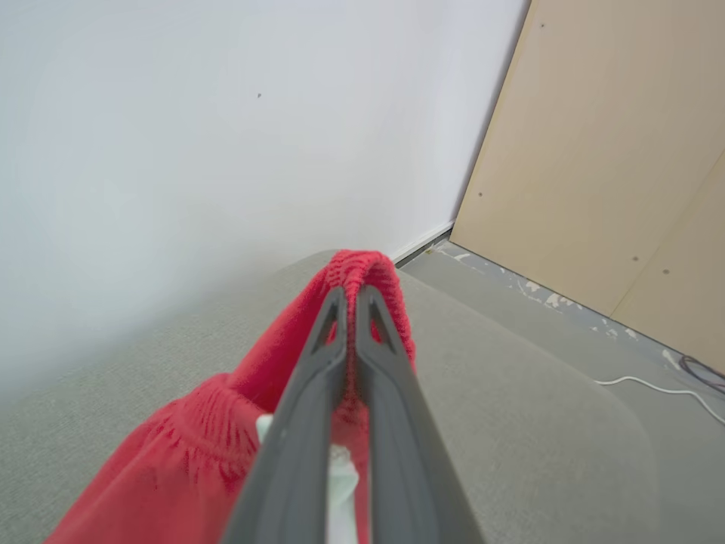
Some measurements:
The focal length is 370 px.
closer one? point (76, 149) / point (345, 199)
point (76, 149)

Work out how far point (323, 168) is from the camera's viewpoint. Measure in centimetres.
68.6

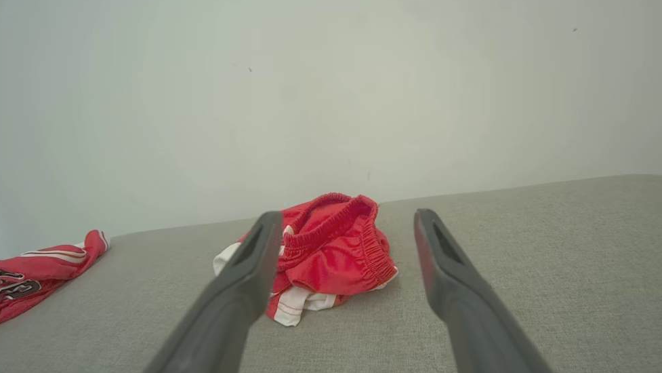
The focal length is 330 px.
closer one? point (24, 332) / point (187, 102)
point (24, 332)

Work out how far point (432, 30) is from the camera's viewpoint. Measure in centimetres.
57.1

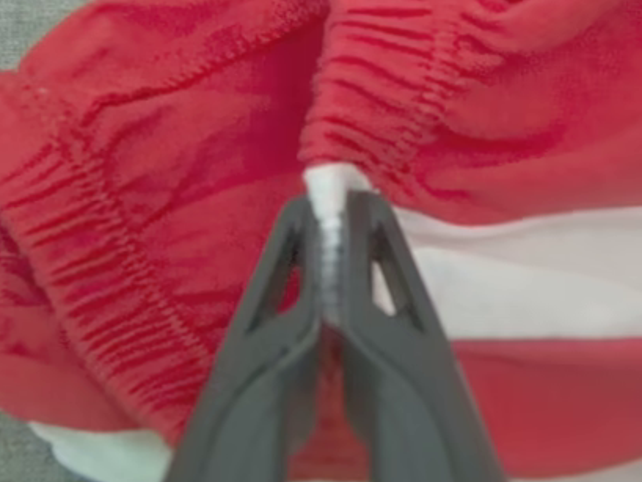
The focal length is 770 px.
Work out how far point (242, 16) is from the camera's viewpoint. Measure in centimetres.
14.6

